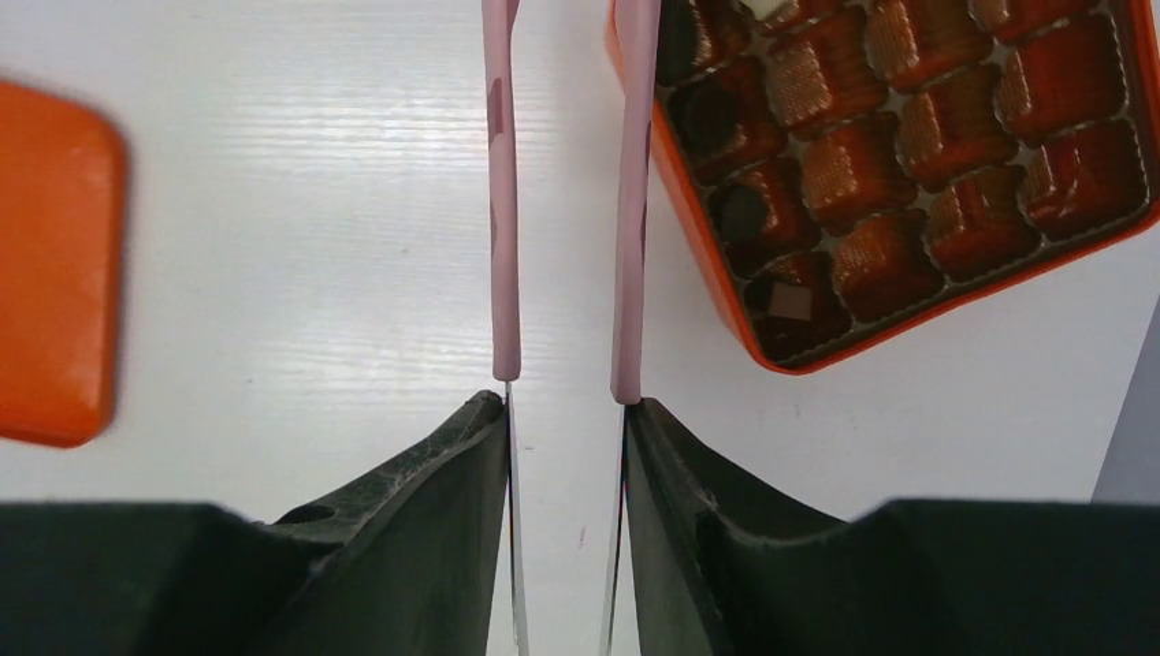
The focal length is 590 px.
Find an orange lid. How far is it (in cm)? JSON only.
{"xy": [62, 149], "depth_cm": 28.3}
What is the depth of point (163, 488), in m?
0.340
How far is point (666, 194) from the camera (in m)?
0.294
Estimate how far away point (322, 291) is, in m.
0.307
